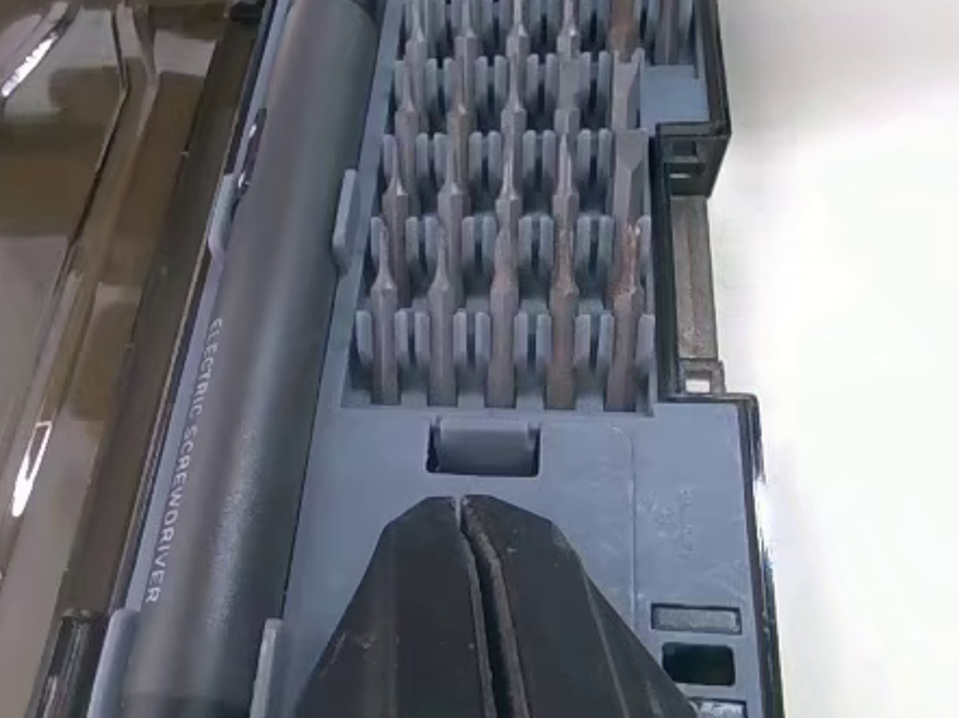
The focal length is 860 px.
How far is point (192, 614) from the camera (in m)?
0.091
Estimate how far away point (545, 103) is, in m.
0.130
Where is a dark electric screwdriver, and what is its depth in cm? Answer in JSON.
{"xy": [222, 543], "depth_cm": 9.4}
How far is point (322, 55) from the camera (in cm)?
12.7
